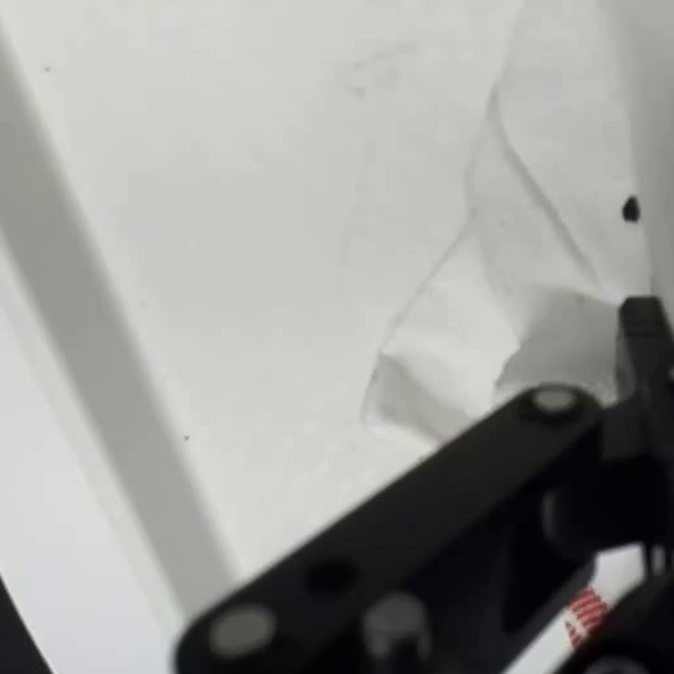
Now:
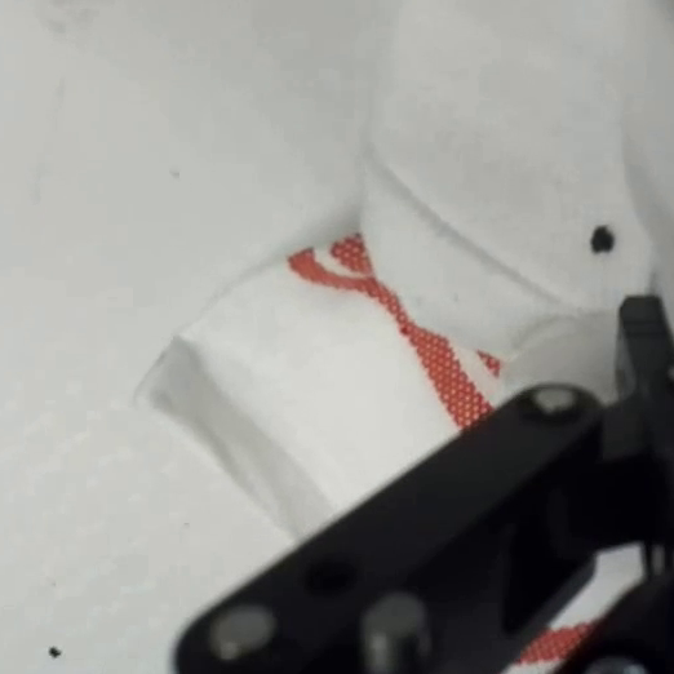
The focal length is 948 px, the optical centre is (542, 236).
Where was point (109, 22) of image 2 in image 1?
[422, 67]
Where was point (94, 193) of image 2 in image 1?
[413, 236]
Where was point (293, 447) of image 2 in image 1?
out of view
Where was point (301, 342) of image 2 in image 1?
out of view
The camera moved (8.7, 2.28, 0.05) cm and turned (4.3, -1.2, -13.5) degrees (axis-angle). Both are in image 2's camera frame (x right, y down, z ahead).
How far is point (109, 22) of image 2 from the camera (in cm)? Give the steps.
Match in image 1: (422, 67)
Lens distortion: small
Without the rotation = (422, 67) rotated by (-4.3, 1.2, 13.5) degrees = (477, 119)
Disparity in x = 477 - 109 = 368 px
Pixels from centre = 477 - 542 = -65 px
Depth = (focal length × move right - pixels from centre × move ahead) / disparity = (948 × 8.7 - (-65) × 0.05) / 368 = (8247.6 - (-3.25)) / 368 = 8250.85 / 368 = 22.4 cm
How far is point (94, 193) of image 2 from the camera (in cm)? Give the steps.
Match in image 1: (413, 236)
Lens distortion: small
Without the rotation = (413, 236) rotated by (-4.3, 1.2, 13.5) degrees = (428, 279)
Disparity in x = 428 - 94 = 334 px
Pixels from centre = 428 - 542 = -114 px
Depth = (focal length × move right - pixels from centre × move ahead) / disparity = (948 × 8.7 - (-114) × 0.05) / 334 = (8247.6 - (-5.7)) / 334 = 8253.3 / 334 = 24.7 cm
